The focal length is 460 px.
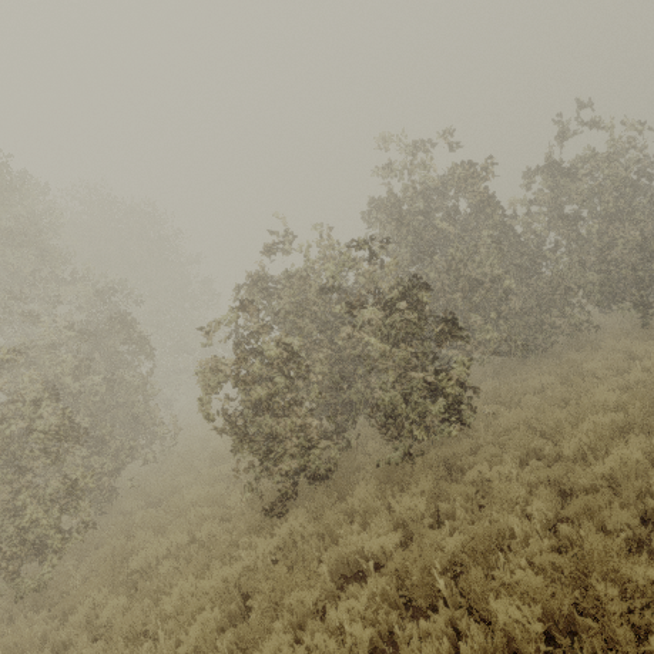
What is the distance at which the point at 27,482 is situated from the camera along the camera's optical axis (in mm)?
8438

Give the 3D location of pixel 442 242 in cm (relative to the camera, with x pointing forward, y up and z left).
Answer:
(1337, 247, -344)

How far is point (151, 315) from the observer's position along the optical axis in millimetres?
29606

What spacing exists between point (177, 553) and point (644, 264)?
14.3 metres

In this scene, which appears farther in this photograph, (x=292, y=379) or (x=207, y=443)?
(x=207, y=443)

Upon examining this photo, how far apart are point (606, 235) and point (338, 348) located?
9063 millimetres

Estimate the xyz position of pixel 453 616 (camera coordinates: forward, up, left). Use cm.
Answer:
(478, -308, -135)

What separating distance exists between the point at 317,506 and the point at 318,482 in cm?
41

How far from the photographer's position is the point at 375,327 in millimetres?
7796

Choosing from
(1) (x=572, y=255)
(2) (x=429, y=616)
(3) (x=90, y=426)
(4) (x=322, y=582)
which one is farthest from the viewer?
(1) (x=572, y=255)

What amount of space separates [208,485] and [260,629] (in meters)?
7.02

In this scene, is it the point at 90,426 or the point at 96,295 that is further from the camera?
the point at 96,295

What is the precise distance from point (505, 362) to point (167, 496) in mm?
10425

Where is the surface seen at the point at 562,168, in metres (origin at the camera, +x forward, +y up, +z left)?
(13.07, 4.61, -6.89)

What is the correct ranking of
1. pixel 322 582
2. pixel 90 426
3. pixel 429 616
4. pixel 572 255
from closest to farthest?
pixel 429 616 < pixel 322 582 < pixel 90 426 < pixel 572 255

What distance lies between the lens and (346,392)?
10.2m

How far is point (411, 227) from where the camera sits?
12.4 m

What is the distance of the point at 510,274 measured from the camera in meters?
14.3

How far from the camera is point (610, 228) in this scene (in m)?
13.3

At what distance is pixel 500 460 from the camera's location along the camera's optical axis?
7929 millimetres

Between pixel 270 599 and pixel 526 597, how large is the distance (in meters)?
3.17

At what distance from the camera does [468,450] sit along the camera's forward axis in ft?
28.8

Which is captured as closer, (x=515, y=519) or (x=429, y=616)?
(x=429, y=616)
